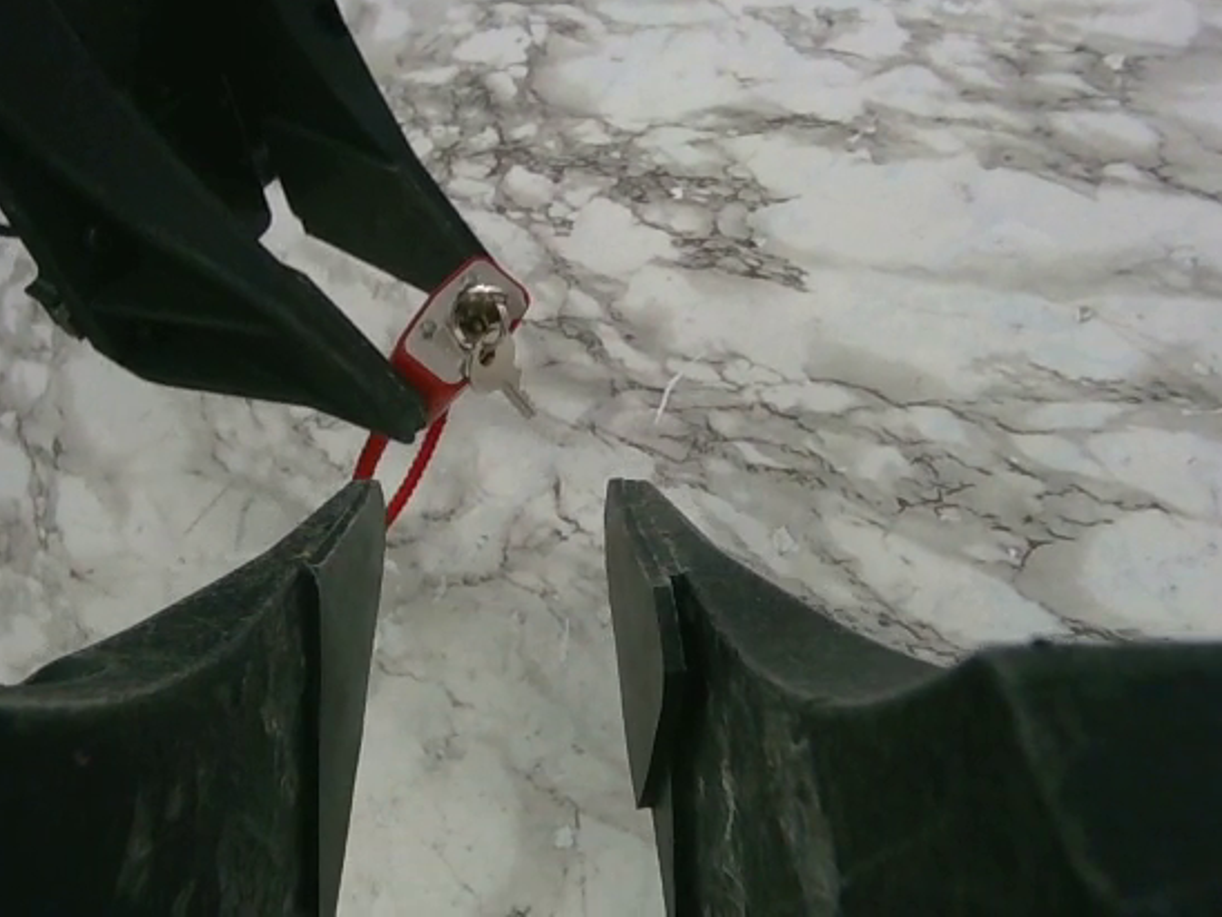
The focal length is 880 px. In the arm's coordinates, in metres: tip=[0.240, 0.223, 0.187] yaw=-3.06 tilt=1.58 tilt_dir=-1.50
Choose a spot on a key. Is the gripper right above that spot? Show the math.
Key: at (491, 353)
Going straight down, the gripper lands at: (667, 778)
Offset right in the image ≈ -0.006 m
Offset up in the image ≈ 0.048 m
Image right, in the arm's axes = (cos(yaw), sin(yaw)) = (cos(-3.06), sin(-3.06)) = (-0.997, -0.082)
Image up, in the arm's axes = (-sin(yaw), cos(yaw)) = (0.082, -0.997)
Move = offset right * image right + offset up * image up = -0.006 * (-0.997, -0.082) + 0.048 * (0.082, -0.997) = (0.010, -0.047) m
New position = tip + move = (0.240, 0.223) + (0.010, -0.047) = (0.250, 0.176) m
Distance to move = sqrt(0.010^2 + (-0.047)^2) = 0.048 m
Lined up (within 0.02 m)? 0.048 >= 0.02, so no
